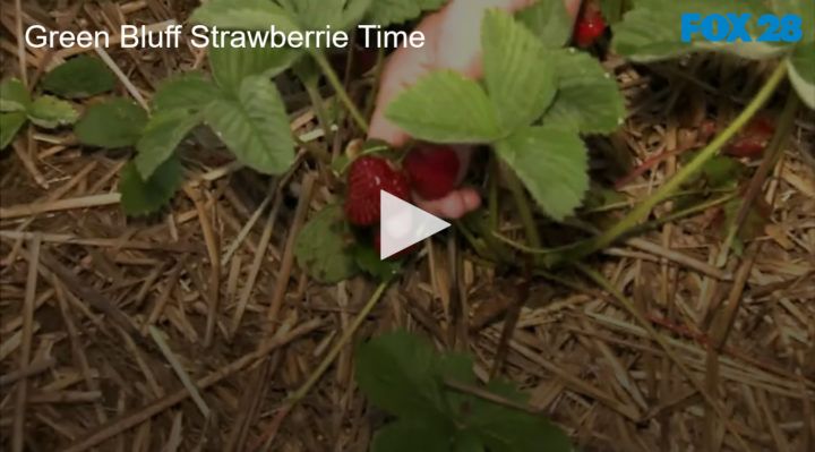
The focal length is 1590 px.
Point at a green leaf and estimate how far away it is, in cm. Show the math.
Pixel: (516, 70)
Endpoints: (497, 9), (530, 122)
Apparent size = sqrt((530 - 497)**2 + (122 - 9)**2) = 118 px
Real size ~ 4.9 cm
Distance = focal length * real size / apparent size = 1590 * 4.9 / 118 = 66.0 cm
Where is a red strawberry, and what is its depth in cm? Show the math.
Pixel: (370, 188)
Endpoints: (349, 220), (388, 163)
Apparent size = sqrt((388 - 349)**2 + (220 - 163)**2) = 69 px
Real size ~ 3.1 cm
Distance = focal length * real size / apparent size = 1590 * 3.1 / 69 = 71.4 cm
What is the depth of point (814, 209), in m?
0.790
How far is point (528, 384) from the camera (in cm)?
77.0
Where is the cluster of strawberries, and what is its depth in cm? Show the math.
Pixel: (399, 181)
Endpoints: (345, 202), (457, 159)
Apparent size = sqrt((457 - 345)**2 + (202 - 159)**2) = 120 px
Real size ~ 5.5 cm
Distance = focal length * real size / apparent size = 1590 * 5.5 / 120 = 72.9 cm
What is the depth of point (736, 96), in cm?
79.7
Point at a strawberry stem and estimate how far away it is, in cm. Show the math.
Pixel: (681, 172)
Endpoints: (552, 263), (786, 73)
Apparent size = sqrt((786 - 552)**2 + (263 - 73)**2) = 301 px
Real size ~ 13.6 cm
Distance = focal length * real size / apparent size = 1590 * 13.6 / 301 = 71.8 cm
